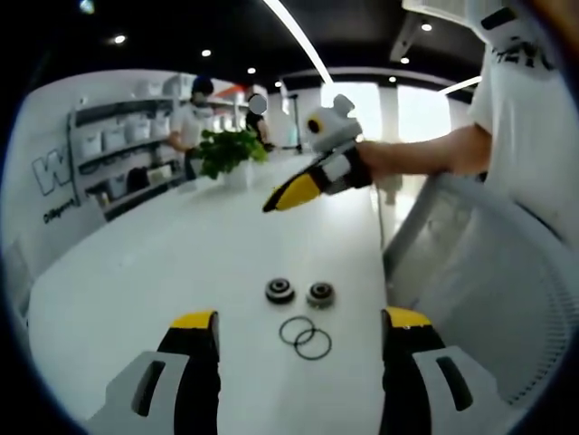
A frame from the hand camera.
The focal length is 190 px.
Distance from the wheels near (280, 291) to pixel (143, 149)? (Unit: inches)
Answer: 115.6 in
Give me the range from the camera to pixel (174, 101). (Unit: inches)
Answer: 68.4 in
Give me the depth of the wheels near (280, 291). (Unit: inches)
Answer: 10.2 in
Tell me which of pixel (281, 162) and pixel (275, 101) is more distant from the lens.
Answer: Pixel (275, 101)
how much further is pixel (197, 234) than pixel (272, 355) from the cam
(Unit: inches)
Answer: 11.5 in
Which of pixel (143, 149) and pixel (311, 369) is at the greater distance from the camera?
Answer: Pixel (143, 149)
